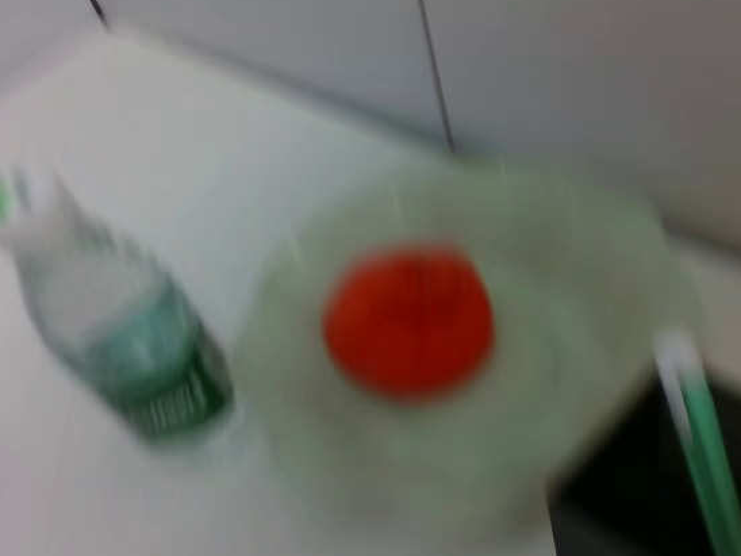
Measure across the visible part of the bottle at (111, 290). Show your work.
Actual span ≈ 5.5 cm
Opposite edges: (52, 350), (147, 254)
Apparent span = √((147 − 52)² + (350 − 254)²) = 135 px
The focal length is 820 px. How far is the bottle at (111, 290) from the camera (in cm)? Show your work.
Depth = focal length × actual span / apparent span = 820 × 5.5 / 135 = 33.4 cm
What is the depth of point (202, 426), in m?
0.407
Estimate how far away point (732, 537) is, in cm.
26.1
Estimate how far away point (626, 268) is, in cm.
43.3
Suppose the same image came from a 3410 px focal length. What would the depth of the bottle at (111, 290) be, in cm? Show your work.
Depth = focal length × actual span / apparent span = 3410 × 5.5 / 135 = 138.9 cm
